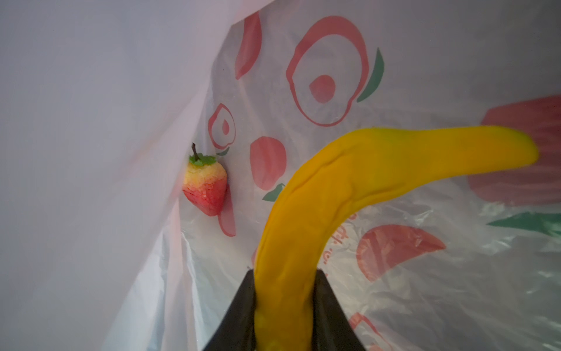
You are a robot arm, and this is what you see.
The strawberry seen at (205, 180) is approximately 4.5cm in width.
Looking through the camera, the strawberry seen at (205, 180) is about 20.9cm away.
